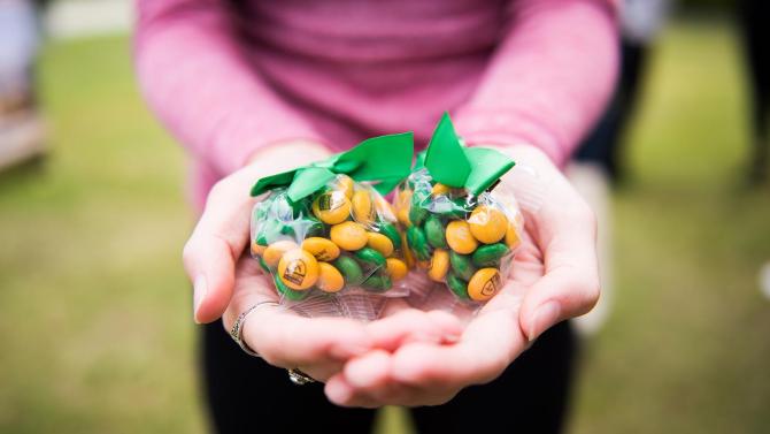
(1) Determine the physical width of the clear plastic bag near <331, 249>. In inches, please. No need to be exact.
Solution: 2 in.
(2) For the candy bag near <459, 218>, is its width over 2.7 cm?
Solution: Yes.
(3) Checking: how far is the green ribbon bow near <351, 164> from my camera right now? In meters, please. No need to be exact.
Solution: 0.32 m.
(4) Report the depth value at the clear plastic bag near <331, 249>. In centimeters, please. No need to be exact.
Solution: 31 cm.
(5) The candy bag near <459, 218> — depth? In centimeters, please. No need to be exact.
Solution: 32 cm.
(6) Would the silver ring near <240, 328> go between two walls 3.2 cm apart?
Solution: Yes.
